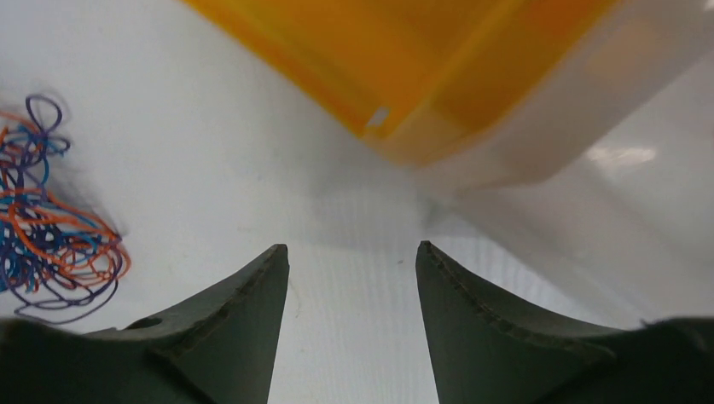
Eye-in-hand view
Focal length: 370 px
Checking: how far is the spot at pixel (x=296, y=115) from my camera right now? 15cm.
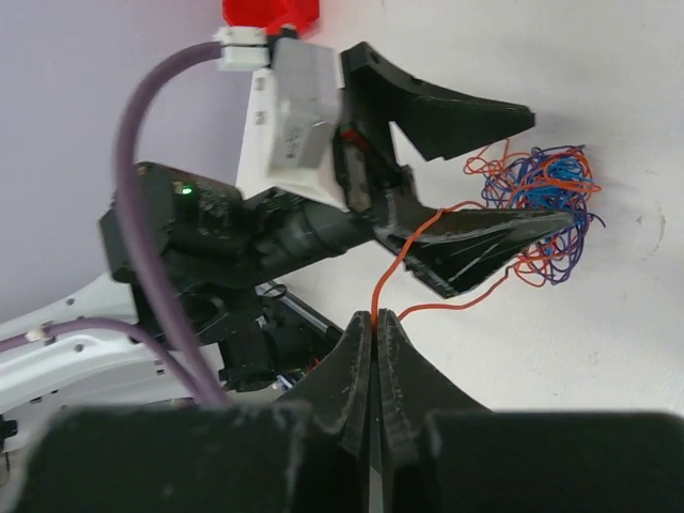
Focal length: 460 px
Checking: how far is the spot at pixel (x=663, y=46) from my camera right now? 32cm.
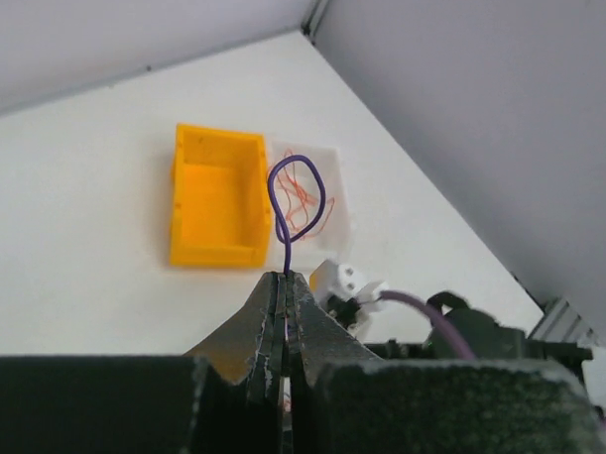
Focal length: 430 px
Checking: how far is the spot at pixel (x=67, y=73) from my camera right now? 60cm.
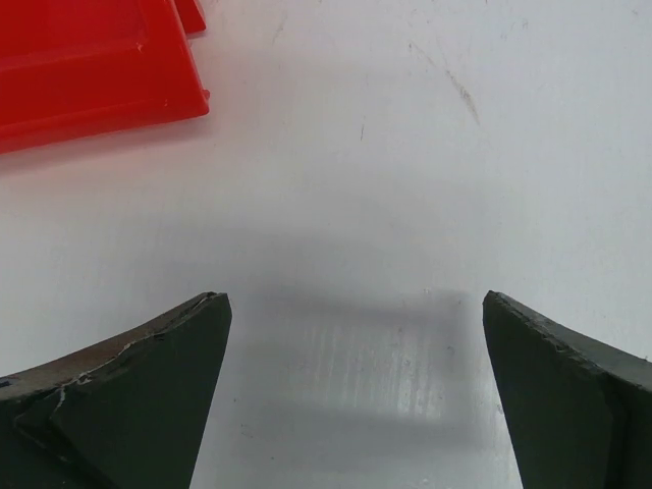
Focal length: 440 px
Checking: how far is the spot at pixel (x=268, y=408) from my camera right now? 17cm.
